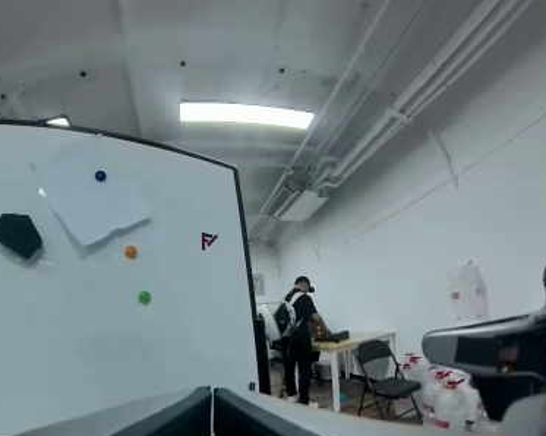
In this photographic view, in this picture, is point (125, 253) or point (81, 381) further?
point (125, 253)

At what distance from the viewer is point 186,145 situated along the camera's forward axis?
3.133 metres

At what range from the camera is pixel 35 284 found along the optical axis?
277mm

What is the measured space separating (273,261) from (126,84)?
506.4 centimetres

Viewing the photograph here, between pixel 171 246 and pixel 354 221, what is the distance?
12.145 ft

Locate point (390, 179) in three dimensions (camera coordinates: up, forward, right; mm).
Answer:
(614, 3332, 1720)

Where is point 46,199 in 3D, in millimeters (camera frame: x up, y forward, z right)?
(84, 365, -525)

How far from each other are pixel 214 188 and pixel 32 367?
0.737m

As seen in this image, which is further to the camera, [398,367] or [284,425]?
[398,367]

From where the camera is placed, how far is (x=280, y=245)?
621.6 centimetres

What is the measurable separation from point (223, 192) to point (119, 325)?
0.559 m

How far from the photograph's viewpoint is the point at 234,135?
331.8cm

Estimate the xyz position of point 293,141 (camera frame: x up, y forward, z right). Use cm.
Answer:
(118.3, 355.1, 33.4)

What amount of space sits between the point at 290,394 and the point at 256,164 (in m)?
3.469

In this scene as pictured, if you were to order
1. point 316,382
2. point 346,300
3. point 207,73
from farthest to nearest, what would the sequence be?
point 346,300 → point 316,382 → point 207,73

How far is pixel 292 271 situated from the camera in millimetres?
5448

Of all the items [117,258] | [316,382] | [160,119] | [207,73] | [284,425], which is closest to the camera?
[284,425]

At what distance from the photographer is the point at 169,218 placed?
591 millimetres

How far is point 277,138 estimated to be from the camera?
11.324 feet

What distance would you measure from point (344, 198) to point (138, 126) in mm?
3520

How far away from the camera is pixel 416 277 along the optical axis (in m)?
2.673

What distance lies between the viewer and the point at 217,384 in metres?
0.465
